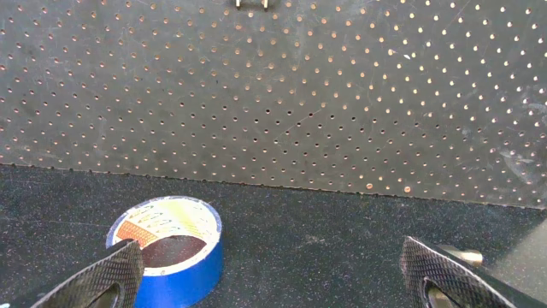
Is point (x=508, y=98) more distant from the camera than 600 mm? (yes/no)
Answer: no
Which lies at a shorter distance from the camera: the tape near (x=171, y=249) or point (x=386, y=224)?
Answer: I'd say the tape near (x=171, y=249).
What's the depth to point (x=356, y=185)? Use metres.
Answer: 0.376 m or so.
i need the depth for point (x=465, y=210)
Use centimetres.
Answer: It's 36.3 cm away.
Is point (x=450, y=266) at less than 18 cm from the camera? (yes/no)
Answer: yes
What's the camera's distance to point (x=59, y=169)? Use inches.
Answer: Depth: 14.8 in.
